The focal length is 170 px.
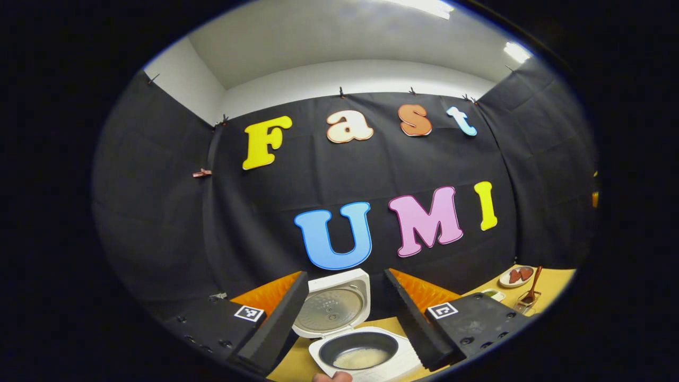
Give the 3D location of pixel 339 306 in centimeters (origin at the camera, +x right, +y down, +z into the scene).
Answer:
(-0.4, 32.7, 34.5)

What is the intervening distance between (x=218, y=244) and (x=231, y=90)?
142.6cm

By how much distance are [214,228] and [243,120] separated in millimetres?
750

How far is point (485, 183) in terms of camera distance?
0.708 metres

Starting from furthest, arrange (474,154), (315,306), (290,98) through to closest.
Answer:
(290,98), (474,154), (315,306)

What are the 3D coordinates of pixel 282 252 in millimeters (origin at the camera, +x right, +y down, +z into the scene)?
(-259, 293, 683)

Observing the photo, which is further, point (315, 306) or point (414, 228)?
point (414, 228)

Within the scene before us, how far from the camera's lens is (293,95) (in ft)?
2.991

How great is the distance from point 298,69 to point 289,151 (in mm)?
914

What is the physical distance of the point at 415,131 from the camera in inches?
31.25

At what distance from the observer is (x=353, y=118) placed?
0.823m

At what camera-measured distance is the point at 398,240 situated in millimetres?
686

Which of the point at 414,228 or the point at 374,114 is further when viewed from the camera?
the point at 374,114

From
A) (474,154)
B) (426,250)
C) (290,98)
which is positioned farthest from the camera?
(290,98)

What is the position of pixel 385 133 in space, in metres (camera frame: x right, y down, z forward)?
(0.231, -0.353, 0.796)

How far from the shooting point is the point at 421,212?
27.70 inches

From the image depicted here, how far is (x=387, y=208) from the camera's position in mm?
722

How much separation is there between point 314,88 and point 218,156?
0.782m

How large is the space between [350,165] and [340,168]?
5.0cm

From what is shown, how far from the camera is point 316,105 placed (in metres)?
0.846

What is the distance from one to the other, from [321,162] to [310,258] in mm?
493

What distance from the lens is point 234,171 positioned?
0.779m
